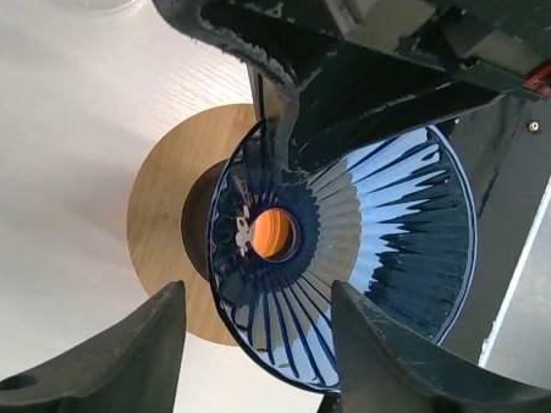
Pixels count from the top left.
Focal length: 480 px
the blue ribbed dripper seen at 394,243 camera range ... 17.9 centimeters
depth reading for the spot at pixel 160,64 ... 36.5 centimeters
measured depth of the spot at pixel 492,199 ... 45.0 centimeters
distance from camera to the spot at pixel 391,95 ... 13.1 centimeters
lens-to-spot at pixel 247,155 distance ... 15.3 centimeters
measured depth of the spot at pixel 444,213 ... 16.8 centimeters
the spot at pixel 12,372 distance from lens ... 32.2 centimeters
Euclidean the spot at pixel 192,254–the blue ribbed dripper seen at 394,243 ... 9.7 centimeters
